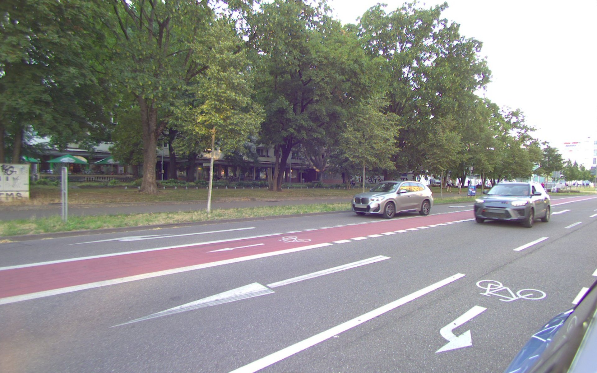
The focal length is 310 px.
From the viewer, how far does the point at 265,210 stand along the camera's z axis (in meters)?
14.1

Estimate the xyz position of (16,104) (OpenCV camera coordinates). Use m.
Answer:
(-8.95, -2.43, 9.94)

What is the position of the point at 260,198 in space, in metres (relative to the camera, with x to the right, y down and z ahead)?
(-2.10, 0.90, 19.13)

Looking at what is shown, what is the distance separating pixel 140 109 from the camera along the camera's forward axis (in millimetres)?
17944

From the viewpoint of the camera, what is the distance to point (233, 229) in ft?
31.7

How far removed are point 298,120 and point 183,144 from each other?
6.72 m

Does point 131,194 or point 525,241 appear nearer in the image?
point 525,241

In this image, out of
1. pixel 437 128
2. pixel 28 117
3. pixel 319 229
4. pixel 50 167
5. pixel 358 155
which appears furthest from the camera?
pixel 50 167

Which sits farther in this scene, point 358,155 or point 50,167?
point 50,167

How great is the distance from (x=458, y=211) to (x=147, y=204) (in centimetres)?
1569

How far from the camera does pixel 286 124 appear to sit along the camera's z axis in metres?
17.6

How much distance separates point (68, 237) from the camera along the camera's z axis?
26.3 ft

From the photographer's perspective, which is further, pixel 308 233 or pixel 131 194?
pixel 131 194

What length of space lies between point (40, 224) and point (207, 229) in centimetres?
435

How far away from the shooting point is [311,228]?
9817 millimetres

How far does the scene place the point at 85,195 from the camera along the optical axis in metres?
15.1

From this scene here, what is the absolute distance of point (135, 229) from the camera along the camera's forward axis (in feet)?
30.9

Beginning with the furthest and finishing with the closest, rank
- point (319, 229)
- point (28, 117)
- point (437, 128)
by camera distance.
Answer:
point (437, 128) → point (28, 117) → point (319, 229)

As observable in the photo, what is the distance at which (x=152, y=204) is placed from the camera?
49.5 ft

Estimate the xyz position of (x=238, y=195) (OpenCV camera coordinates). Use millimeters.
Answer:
(-3567, 757, 19805)

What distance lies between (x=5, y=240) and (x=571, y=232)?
51.3 feet

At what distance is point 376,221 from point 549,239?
16.4ft

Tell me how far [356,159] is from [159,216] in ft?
37.7
